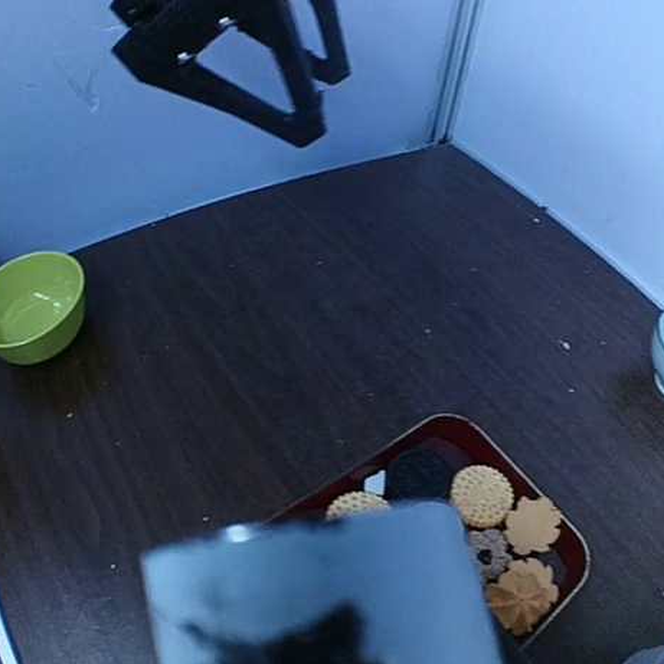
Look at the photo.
- The red tray at x=463, y=445: left or right of the hand?
a. left
b. right
- b
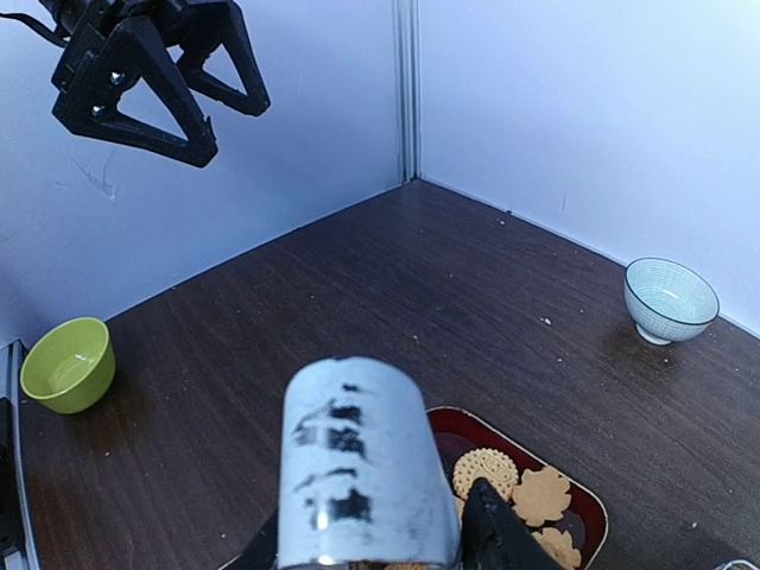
- The brown cookie at x=542, y=498: left or right of the hand?
a. right
b. left
- a
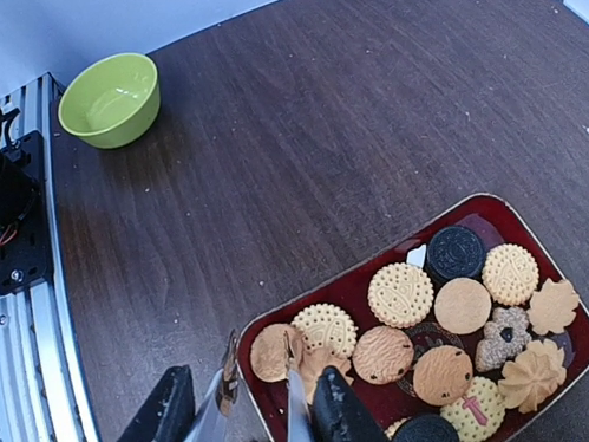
- The red tray at x=485, y=214: left or right of the hand?
a. left
b. right
- b
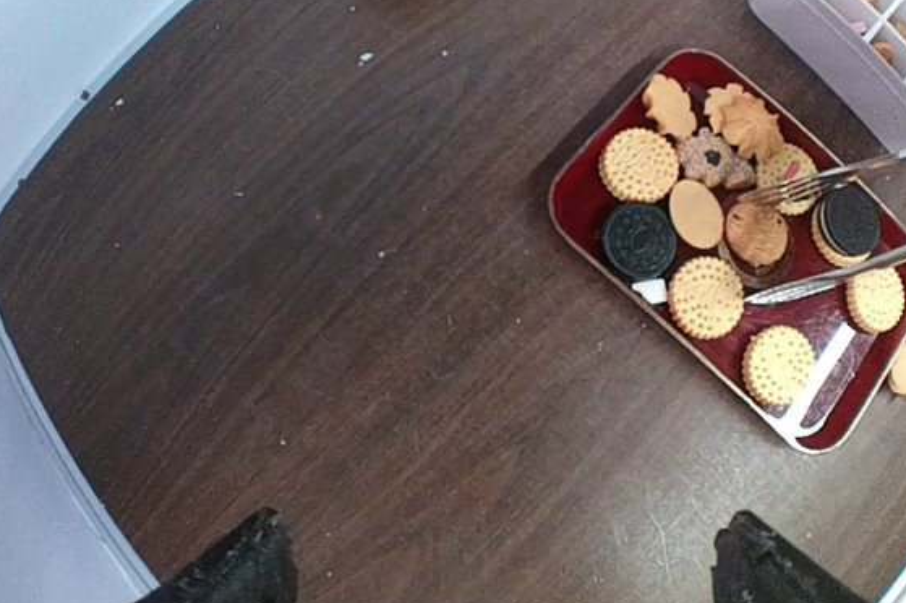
- The leaf-shaped cookie at x=666, y=102: left or right of the hand?
a. left
b. right
- b
